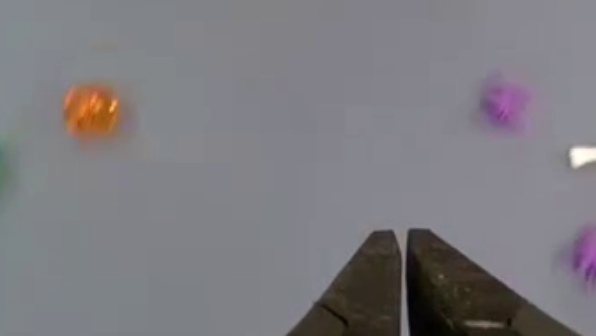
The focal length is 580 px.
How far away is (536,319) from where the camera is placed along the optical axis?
68 mm

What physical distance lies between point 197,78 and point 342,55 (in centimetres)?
7.1

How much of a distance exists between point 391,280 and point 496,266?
0.20 m

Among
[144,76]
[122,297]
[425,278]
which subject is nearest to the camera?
[425,278]

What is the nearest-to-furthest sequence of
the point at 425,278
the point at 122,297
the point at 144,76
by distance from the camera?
the point at 425,278 < the point at 122,297 < the point at 144,76

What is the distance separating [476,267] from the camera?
8.4cm

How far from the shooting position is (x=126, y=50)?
275 millimetres

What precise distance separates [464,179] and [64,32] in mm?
200

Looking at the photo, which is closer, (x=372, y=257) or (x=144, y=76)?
(x=372, y=257)

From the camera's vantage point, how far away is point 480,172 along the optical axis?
0.27 m

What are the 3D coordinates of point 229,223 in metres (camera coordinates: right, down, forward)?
(-0.030, 0.025, 0.261)

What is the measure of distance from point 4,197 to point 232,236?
0.324ft

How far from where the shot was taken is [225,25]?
0.923 feet

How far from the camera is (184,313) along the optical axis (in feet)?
0.82

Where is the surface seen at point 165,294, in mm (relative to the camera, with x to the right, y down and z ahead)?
(-57, 54, 252)

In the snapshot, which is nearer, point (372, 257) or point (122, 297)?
point (372, 257)

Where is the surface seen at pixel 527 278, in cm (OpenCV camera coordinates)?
(11.0, 5.3, 26.5)

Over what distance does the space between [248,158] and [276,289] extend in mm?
61

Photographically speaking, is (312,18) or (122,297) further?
(312,18)

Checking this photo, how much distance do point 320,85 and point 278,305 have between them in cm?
10.5

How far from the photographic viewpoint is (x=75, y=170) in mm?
261

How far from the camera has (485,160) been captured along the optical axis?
276 mm

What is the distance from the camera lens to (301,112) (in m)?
0.27
